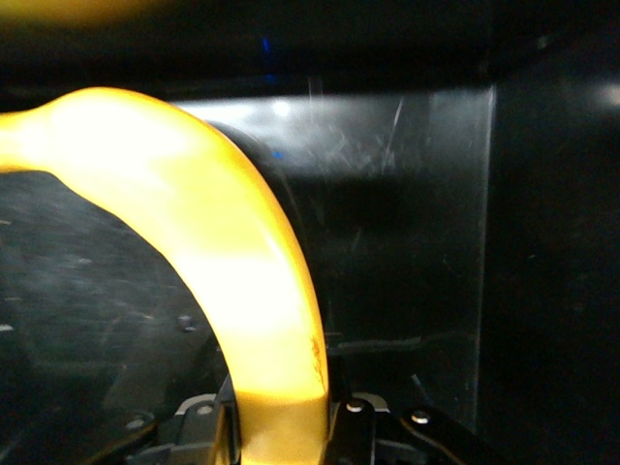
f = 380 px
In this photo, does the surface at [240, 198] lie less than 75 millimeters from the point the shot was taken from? no
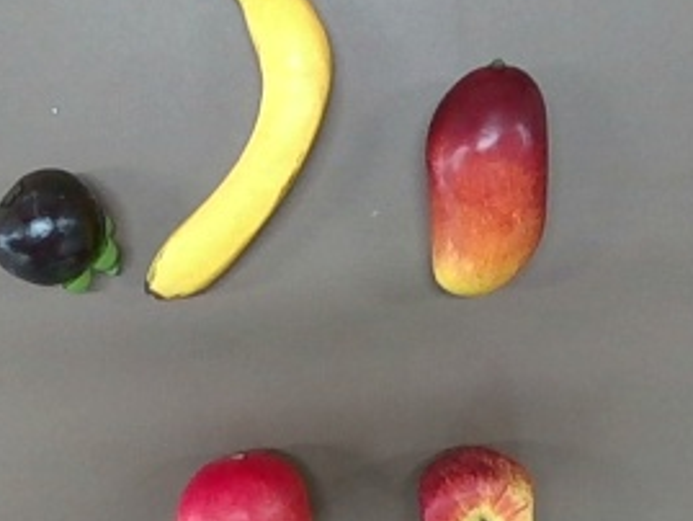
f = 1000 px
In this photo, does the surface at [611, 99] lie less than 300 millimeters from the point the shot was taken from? no
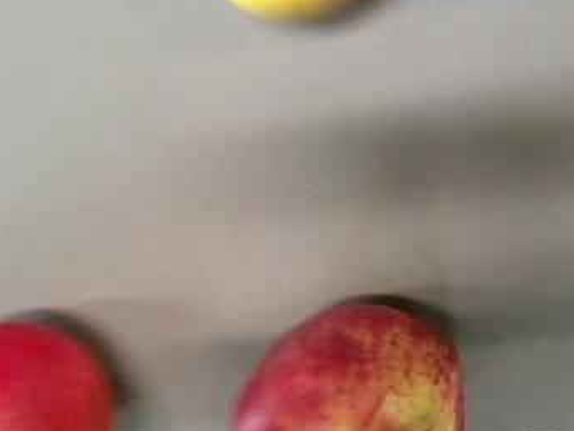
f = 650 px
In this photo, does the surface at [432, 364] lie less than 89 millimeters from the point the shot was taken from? no
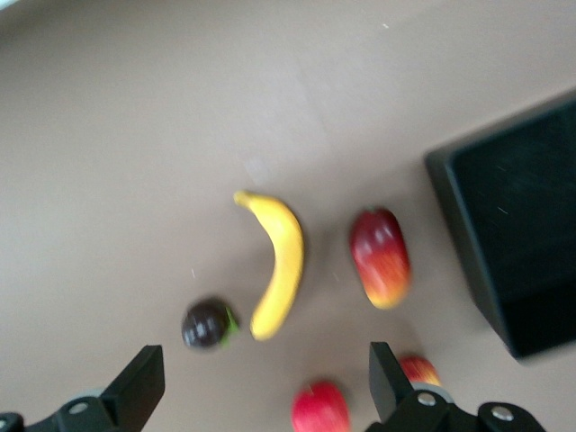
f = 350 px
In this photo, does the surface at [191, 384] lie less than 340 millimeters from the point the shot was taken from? no
